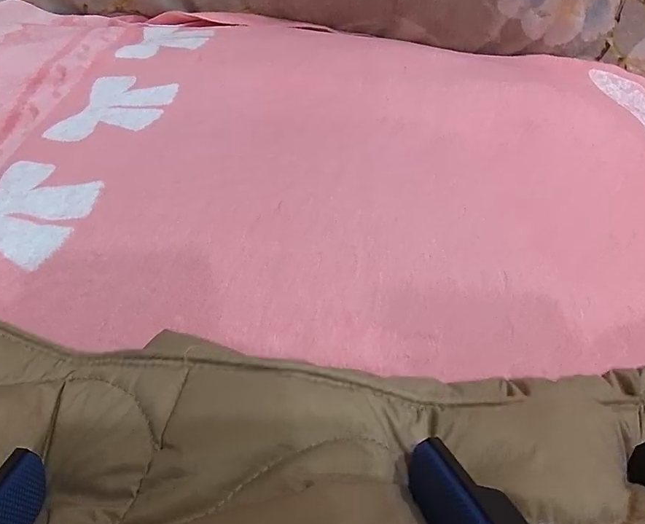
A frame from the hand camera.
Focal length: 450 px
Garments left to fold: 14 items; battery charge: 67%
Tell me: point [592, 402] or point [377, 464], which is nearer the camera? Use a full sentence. Of point [592, 402] and point [377, 464], nearest the camera position is point [377, 464].
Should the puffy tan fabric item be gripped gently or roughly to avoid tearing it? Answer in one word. Gently
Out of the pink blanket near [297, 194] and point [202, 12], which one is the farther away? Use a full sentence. Between point [202, 12] and the pink blanket near [297, 194], the one that lies farther from the camera is point [202, 12].
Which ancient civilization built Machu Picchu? The Inca
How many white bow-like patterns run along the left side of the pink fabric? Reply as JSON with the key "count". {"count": 3}
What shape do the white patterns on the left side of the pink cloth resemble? Bows or ribbons
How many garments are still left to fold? 14 items
